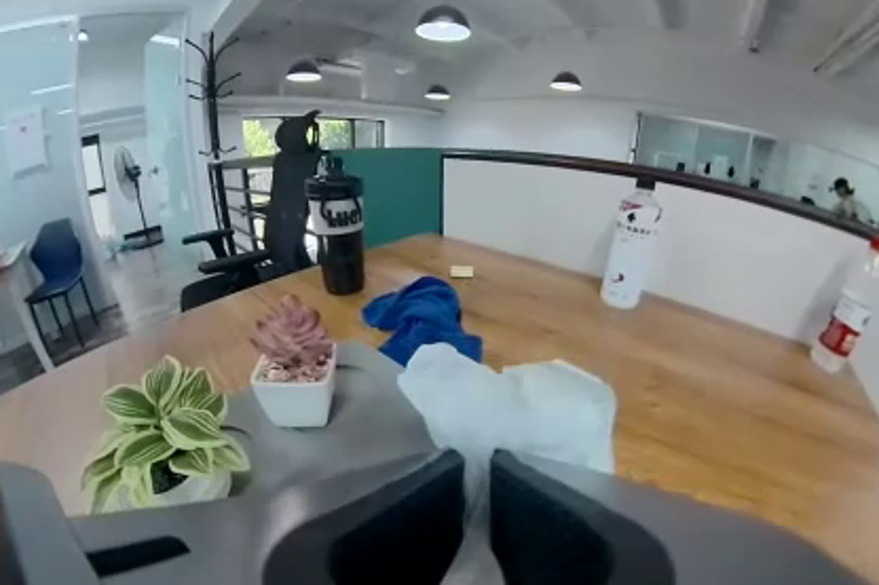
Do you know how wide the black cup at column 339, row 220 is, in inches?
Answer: Roughly 3.1 inches
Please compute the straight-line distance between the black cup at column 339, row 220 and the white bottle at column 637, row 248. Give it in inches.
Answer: Roughly 17.8 inches
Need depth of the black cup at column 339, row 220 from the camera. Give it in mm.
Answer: Roughly 438 millimetres
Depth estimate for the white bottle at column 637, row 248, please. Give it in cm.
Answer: Roughly 46.4 centimetres
